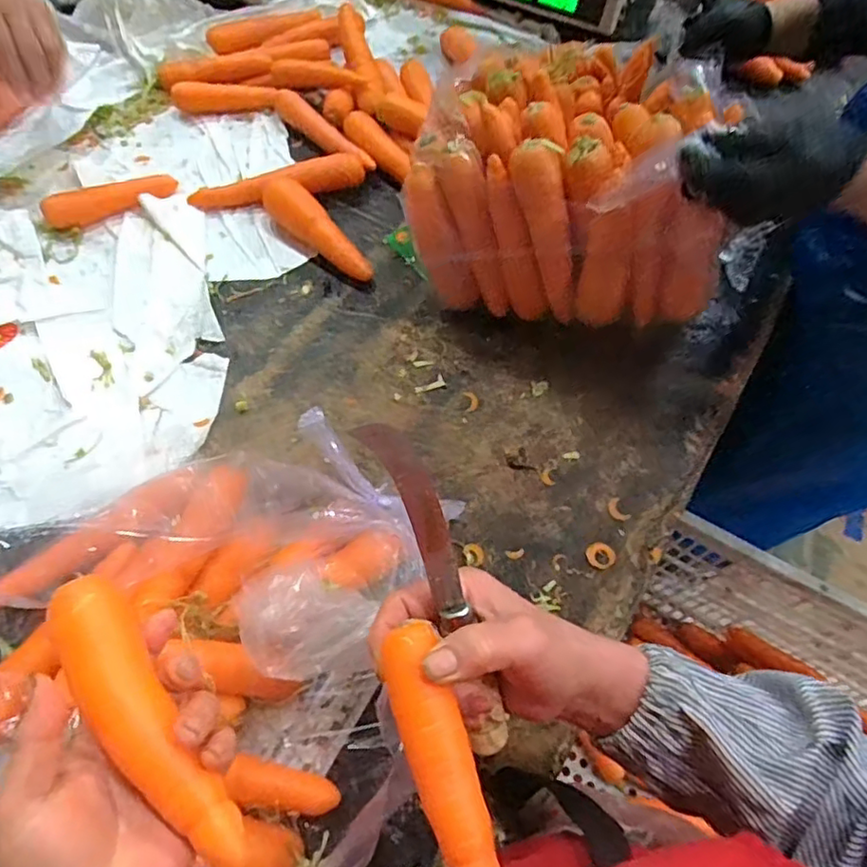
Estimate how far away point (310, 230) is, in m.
0.66
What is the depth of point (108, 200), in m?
0.68
